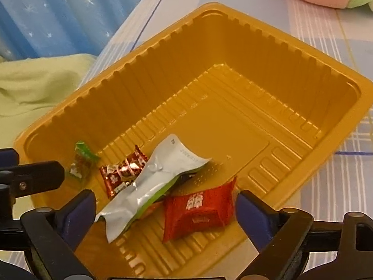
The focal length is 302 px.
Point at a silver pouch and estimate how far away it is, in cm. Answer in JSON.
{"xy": [155, 183], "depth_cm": 24.9}
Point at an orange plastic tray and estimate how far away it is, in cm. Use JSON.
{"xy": [320, 70], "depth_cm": 23.4}
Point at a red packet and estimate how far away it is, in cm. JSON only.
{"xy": [199, 209], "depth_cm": 21.7}
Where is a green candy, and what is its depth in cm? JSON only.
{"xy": [82, 163], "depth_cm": 29.2}
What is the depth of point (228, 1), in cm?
45.2
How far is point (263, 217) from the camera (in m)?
0.102
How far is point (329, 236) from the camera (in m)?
0.079
